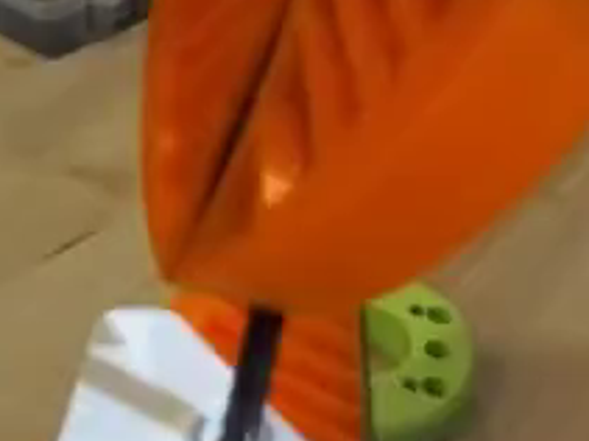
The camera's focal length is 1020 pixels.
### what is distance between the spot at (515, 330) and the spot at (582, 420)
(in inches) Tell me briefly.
Best guess: 2.0 inches.

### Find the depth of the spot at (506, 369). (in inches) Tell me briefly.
15.3 inches.

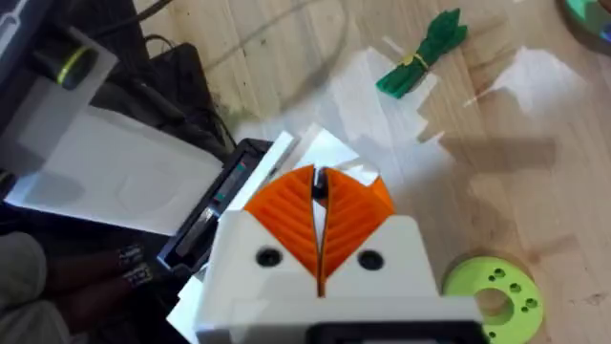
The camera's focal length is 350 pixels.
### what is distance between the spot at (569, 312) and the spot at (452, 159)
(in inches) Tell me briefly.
Best guess: 7.2 inches.

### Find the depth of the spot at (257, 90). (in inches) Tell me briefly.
16.6 inches.

